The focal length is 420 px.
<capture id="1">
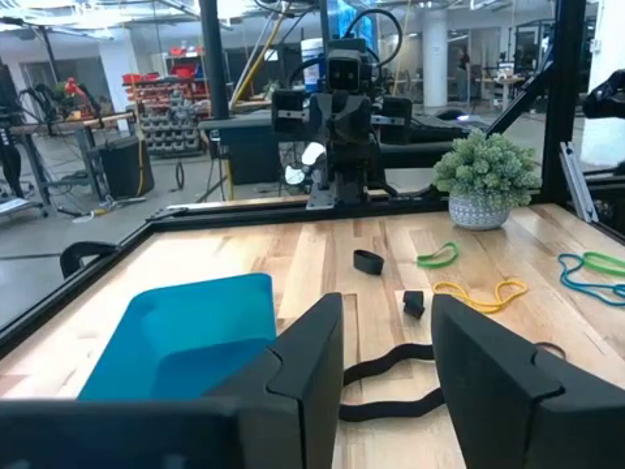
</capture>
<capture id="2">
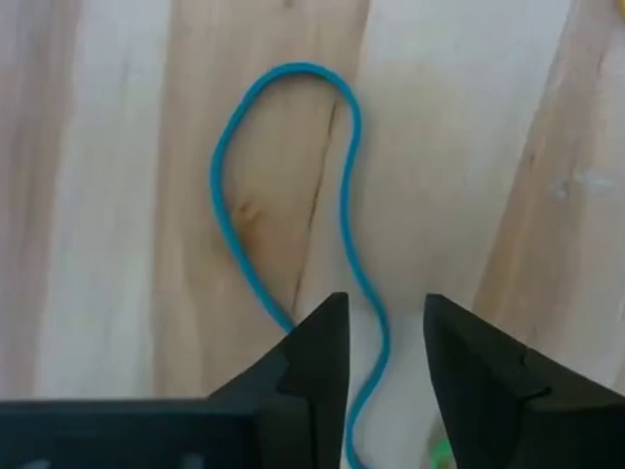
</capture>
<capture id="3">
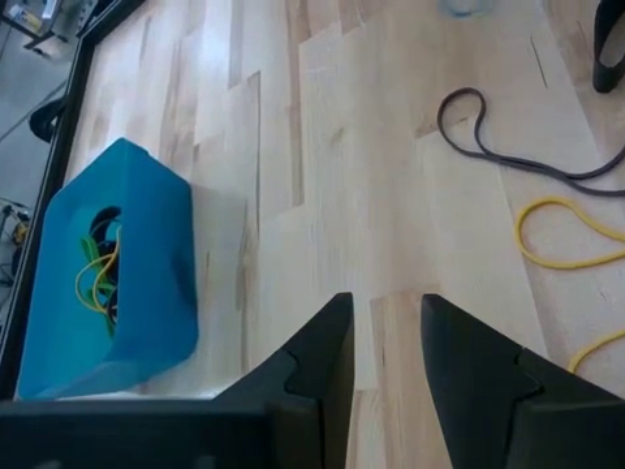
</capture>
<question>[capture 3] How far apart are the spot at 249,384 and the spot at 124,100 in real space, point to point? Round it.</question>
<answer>0.6 m</answer>
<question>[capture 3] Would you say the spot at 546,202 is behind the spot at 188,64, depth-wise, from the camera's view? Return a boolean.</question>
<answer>False</answer>
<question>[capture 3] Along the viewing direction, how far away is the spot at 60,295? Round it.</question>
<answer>0.4 m or so.</answer>
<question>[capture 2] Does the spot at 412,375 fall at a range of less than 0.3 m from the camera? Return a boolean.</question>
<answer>True</answer>
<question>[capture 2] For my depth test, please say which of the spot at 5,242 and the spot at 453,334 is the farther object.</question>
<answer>My answer is the spot at 5,242.</answer>
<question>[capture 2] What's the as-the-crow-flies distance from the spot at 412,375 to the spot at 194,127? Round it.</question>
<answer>My estimate is 0.1 m.</answer>
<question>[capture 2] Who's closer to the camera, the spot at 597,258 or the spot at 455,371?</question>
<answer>The spot at 455,371 is nearer.</answer>
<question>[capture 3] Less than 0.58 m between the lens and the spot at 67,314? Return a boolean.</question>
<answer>True</answer>
